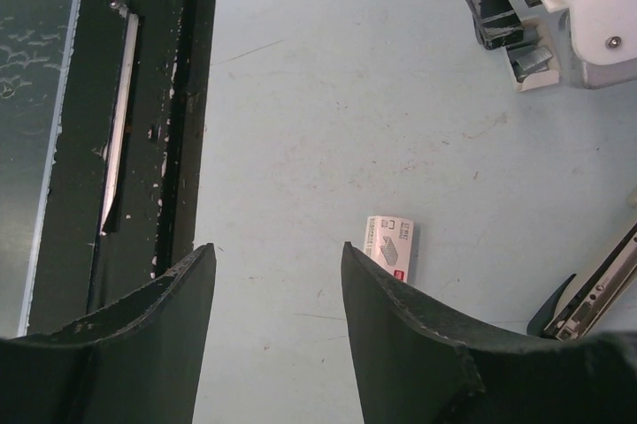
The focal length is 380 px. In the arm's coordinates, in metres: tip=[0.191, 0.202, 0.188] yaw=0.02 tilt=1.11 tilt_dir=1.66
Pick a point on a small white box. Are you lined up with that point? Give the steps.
Small white box: pixel (388, 240)
Spot straight below the gripper: (307, 277)
Offset right in the image ≈ 0.067 m
Offset up in the image ≈ 0.027 m
Image right, in the arm's axes = (cos(yaw), sin(yaw)) = (cos(0.02), sin(0.02)) = (1.000, 0.020)
Image up, in the arm's axes = (-sin(yaw), cos(yaw)) = (-0.020, 1.000)
Move = offset right × image right + offset up × image up = 0.067 × (1.000, 0.020) + 0.027 × (-0.020, 1.000) = (0.066, 0.028) m
New position = tip + move = (0.191, 0.202) + (0.066, 0.028) = (0.257, 0.230) m
Distance to move = √(0.066² + 0.028²) = 0.072 m
Lined up (within 0.02 m)? 0.072 ≥ 0.02, so no
